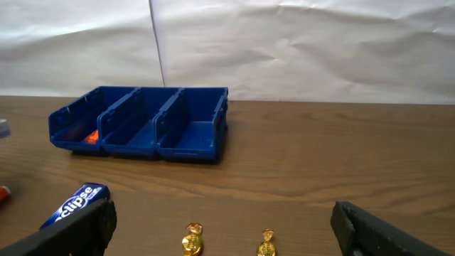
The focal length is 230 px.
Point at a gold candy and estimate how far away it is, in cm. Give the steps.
Location: (192, 242)
Edges: (183, 239), (201, 239)
Span in pixels = 201 − 183 = 18 px
Real span ≈ 2.1 cm
Distance from the camera = focal length × real span / span in pixels = 230 × 2.1 / 18 = 26.8 cm
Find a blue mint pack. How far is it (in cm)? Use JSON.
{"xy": [94, 191], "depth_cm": 31.5}
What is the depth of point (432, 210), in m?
0.294
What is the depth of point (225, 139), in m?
0.457
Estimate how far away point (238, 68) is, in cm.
56.7
